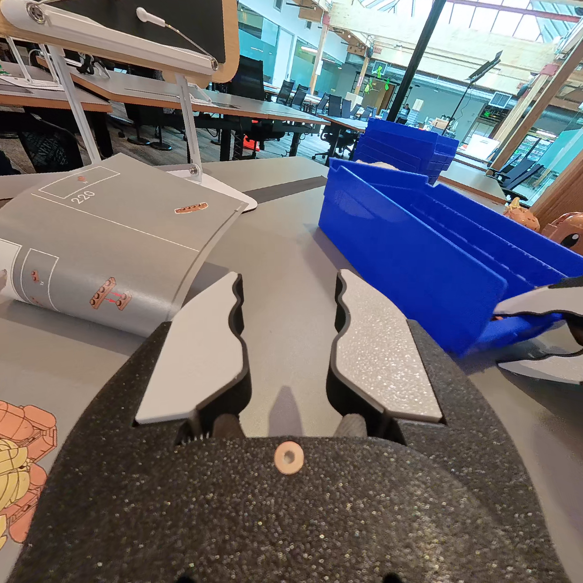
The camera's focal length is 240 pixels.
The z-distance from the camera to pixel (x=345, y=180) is 0.321 meters.
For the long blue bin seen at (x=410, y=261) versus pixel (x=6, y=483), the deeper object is the long blue bin seen at (x=410, y=261).
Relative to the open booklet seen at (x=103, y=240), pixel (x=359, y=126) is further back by 3.168 meters.
